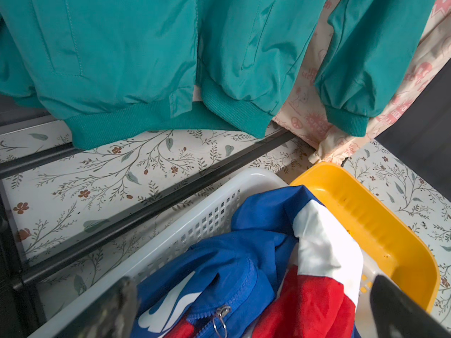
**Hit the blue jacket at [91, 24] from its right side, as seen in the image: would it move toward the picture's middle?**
no

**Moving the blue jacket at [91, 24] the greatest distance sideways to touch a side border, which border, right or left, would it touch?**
right

